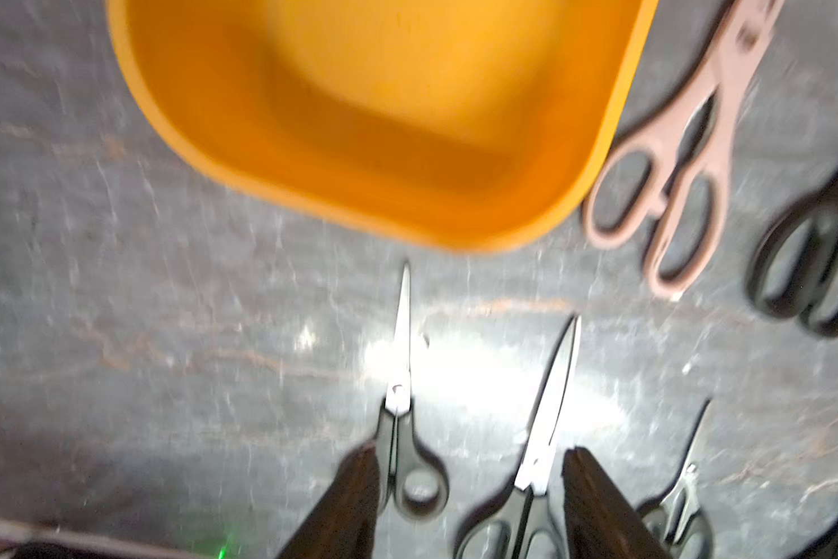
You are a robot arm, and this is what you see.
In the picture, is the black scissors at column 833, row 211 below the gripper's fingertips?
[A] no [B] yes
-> A
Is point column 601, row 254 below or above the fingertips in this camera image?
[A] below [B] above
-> B
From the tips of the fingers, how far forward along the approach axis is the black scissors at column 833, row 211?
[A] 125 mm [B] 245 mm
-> A
